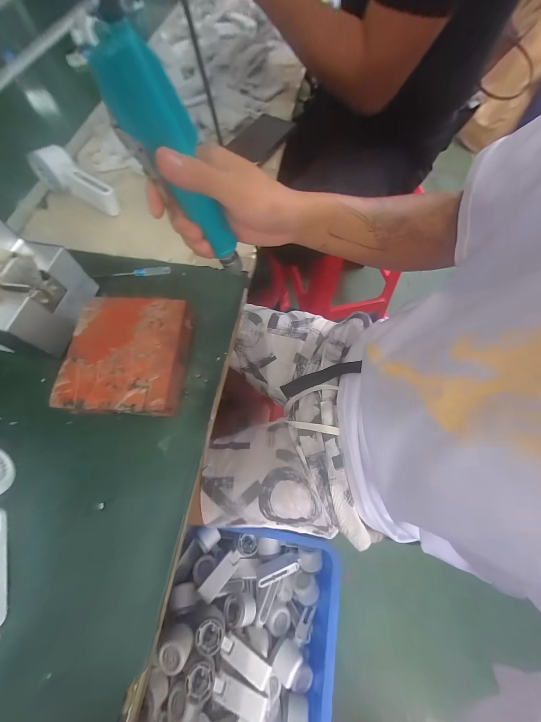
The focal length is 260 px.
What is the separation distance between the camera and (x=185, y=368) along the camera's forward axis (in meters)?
0.332

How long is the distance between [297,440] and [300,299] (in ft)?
2.262

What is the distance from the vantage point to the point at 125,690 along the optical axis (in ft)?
0.734

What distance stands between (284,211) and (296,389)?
295mm

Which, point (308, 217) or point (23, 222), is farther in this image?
point (23, 222)

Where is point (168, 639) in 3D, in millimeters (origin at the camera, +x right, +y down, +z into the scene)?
(-201, 550, 514)

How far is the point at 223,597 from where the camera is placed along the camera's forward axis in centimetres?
61.7

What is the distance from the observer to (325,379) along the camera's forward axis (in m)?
0.428

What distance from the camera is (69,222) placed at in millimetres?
475

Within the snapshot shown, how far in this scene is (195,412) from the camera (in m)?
0.316

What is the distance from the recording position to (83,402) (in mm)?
286

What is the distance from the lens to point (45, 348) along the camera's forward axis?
32.7 cm

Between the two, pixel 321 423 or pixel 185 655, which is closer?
pixel 321 423

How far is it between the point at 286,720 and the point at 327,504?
0.558 metres

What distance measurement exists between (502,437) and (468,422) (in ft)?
0.088

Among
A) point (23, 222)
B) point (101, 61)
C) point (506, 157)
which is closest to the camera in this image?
point (101, 61)

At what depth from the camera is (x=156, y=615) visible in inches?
9.59

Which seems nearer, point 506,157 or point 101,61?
point 101,61

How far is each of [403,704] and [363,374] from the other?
0.985 m

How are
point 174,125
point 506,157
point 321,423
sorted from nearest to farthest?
point 174,125 < point 506,157 < point 321,423

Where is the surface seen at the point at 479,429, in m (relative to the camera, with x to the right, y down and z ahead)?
(0.173, 0.056, 0.216)

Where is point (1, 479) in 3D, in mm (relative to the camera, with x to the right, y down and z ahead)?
(-284, 125, 275)

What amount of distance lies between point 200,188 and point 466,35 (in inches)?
23.40
